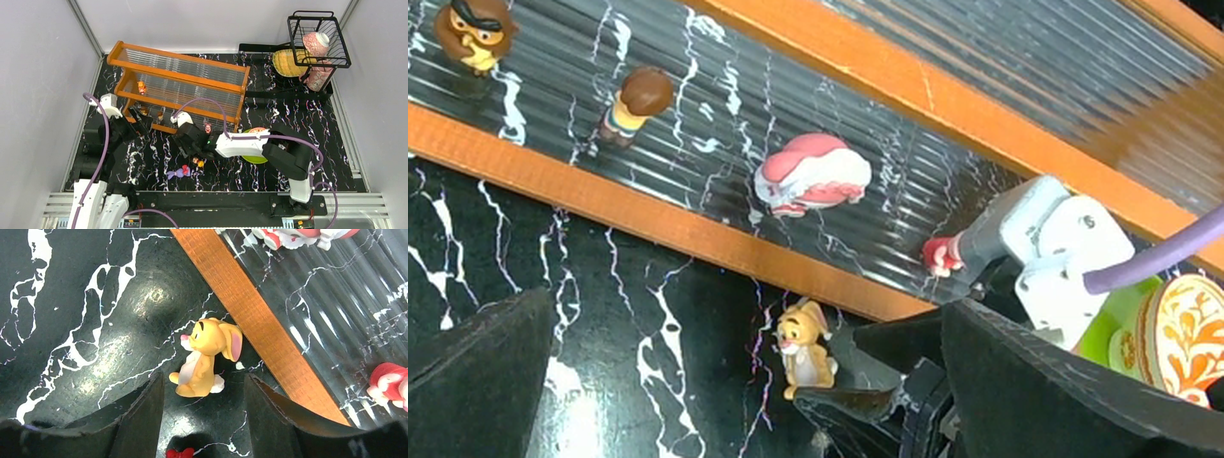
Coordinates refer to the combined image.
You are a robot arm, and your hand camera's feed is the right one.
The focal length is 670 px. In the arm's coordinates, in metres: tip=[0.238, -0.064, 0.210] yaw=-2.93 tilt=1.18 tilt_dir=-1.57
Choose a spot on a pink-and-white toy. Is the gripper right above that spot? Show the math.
Pink-and-white toy: at (812, 173)
Where the gripper would land: (563, 354)
Error right in the image ≈ 0.097 m
Error up in the image ≈ 0.086 m
Image right, in the arm's axes = (cos(yaw), sin(yaw)) = (cos(-2.93), sin(-2.93)) = (-0.978, -0.210)
Image up, in the arm's axes = (-sin(yaw), cos(yaw)) = (0.210, -0.978)
Move = error right × image right + error up × image up = 0.097 × (-0.978, -0.210) + 0.086 × (0.210, -0.978) = (-0.077, -0.104) m
Target = tip + move = (0.238, -0.064) + (-0.077, -0.104) = (0.161, -0.168) m
Distance to move = √((-0.077)² + (-0.104)²) = 0.129 m
Lined up (within 0.02 m)? 0.129 ≥ 0.02, so no
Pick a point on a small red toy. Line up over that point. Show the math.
Small red toy: at (942, 256)
Where the gripper would land: (563, 354)
Error right in the image ≈ 0.211 m
Error up in the image ≈ 0.063 m
Image right, in the arm's axes = (cos(yaw), sin(yaw)) = (cos(-2.93), sin(-2.93)) = (-0.978, -0.210)
Image up, in the arm's axes = (-sin(yaw), cos(yaw)) = (0.210, -0.978)
Move = error right × image right + error up × image up = 0.211 × (-0.978, -0.210) + 0.063 × (0.210, -0.978) = (-0.193, -0.106) m
Target = tip + move = (0.238, -0.064) + (-0.193, -0.106) = (0.045, -0.170) m
Distance to move = √((-0.193)² + (-0.106)²) = 0.220 m
Lined up before the move (within 0.02 m)? 0.220 ≥ 0.02, so no
